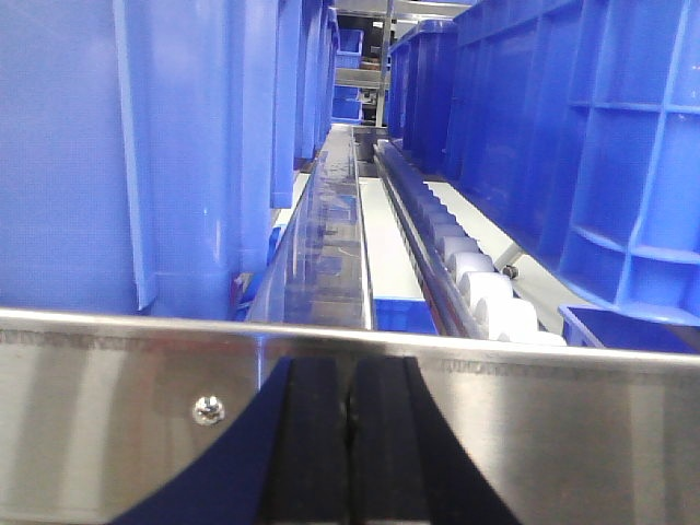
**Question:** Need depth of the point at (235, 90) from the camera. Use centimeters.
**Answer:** ~20.2 centimeters

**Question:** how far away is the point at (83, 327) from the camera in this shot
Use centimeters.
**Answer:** ~15.5 centimeters

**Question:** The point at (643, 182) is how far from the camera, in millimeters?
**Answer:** ~209 millimeters

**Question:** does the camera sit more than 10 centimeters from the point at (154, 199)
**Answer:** yes

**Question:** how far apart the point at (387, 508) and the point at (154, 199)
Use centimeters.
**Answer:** ~14.8 centimeters

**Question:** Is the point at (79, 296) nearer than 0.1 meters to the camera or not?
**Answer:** no

